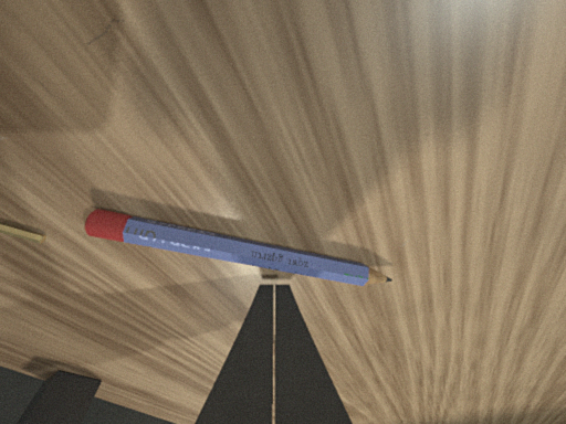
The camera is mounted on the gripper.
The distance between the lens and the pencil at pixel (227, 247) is 4.0 inches.
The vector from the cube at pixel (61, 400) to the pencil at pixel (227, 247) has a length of 8.7 inches.
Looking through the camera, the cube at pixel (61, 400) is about 7.5 inches away.
